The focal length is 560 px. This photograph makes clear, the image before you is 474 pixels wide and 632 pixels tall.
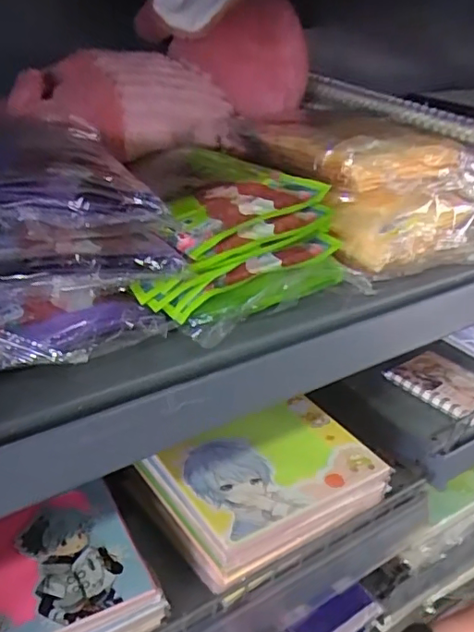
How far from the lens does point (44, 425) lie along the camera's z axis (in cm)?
24.3

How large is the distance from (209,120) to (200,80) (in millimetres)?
33

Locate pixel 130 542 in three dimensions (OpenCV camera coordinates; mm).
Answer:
(-83, 177, 411)

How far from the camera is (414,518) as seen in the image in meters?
0.532

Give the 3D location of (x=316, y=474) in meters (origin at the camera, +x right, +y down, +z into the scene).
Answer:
(0.067, 0.134, 0.453)

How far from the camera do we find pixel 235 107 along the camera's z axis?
0.494 m

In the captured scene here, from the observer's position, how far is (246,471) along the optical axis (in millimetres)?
451

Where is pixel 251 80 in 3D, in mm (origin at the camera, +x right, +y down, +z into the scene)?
(12, -183, 479)

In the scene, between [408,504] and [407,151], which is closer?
[407,151]

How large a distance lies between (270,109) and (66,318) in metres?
0.301

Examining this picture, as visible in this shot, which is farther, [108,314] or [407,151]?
[407,151]

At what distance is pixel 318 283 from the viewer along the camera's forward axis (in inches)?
13.17

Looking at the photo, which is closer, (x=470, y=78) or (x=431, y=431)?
(x=431, y=431)

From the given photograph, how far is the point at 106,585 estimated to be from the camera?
0.379 meters

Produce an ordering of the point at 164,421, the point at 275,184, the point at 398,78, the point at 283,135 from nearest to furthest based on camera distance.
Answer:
1. the point at 164,421
2. the point at 275,184
3. the point at 283,135
4. the point at 398,78

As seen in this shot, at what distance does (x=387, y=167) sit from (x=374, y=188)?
0.020 metres

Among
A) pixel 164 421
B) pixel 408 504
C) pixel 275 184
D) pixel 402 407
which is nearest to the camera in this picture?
pixel 164 421

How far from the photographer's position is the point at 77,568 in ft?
1.280

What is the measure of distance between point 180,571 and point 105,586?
0.090 metres

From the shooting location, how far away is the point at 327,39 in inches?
24.57

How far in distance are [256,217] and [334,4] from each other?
343 millimetres

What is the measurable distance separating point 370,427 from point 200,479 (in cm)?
20.4

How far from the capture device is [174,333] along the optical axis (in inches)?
11.59
